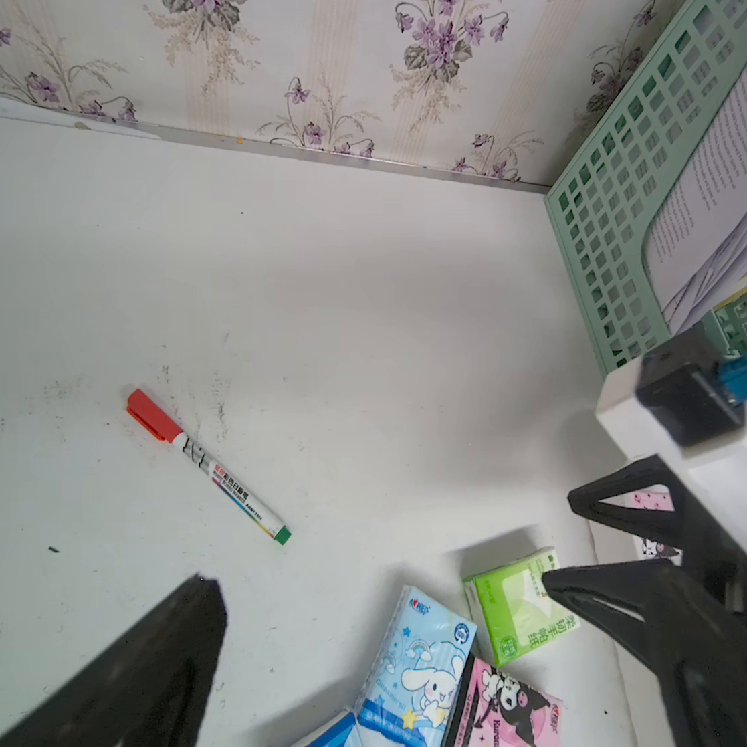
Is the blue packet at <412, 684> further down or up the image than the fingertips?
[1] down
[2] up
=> [1] down
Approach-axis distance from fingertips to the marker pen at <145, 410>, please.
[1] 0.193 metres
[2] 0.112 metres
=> [1] 0.193 metres
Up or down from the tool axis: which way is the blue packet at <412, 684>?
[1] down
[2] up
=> [1] down
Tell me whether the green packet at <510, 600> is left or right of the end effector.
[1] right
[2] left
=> [1] right
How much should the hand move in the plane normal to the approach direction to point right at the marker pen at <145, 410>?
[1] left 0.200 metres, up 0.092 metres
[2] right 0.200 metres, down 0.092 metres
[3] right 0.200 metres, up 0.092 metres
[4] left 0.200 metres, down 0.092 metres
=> [4] left 0.200 metres, down 0.092 metres
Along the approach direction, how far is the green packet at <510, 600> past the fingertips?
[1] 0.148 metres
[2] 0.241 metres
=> [1] 0.148 metres
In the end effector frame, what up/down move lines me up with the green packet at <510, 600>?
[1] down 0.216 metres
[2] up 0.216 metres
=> [1] down 0.216 metres
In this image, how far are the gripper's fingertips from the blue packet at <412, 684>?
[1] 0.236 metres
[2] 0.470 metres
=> [1] 0.236 metres
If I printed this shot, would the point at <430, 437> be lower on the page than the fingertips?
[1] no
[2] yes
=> [1] no
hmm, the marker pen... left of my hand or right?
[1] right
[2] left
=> [2] left
